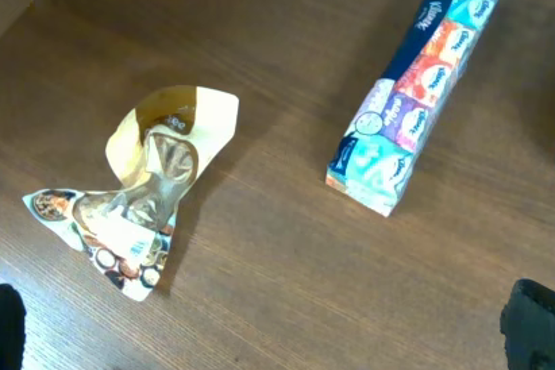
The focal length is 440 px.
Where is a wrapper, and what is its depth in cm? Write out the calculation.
Position in the image: (114, 224)
Edge pixels: (82, 250), (218, 91)
Span in pixels = √((218 - 82)² + (250 - 91)²) = 209 px
True span ≈ 19.9 cm
Distance = focal length × true span / span in pixels = 440 × 19.9 / 209 = 41.9 cm
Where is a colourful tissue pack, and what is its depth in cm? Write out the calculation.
Position in the image: (369, 172)
Edge pixels: (381, 78), (440, 107)
Span in pixels = √((440 - 381)² + (107 - 78)²) = 66 px
True span ≈ 6.4 cm
Distance = focal length × true span / span in pixels = 440 × 6.4 / 66 = 42.7 cm
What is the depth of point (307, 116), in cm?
49.1
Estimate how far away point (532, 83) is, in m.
0.49
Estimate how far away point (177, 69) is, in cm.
52.3
